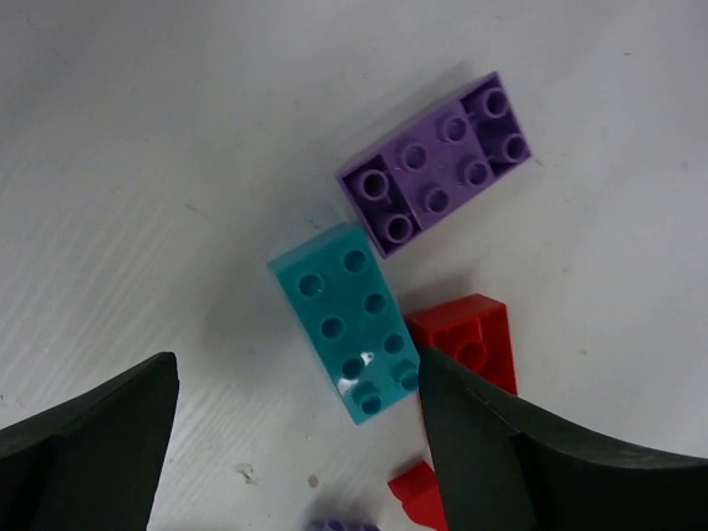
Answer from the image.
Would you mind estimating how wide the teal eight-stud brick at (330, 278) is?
Just about 0.030 m.
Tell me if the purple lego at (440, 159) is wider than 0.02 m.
Yes
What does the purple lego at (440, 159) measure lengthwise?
0.063 m or so.
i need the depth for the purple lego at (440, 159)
It's about 0.158 m away.
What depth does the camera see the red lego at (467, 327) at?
The depth is 0.174 m.
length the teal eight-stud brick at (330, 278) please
Approximately 0.064 m.
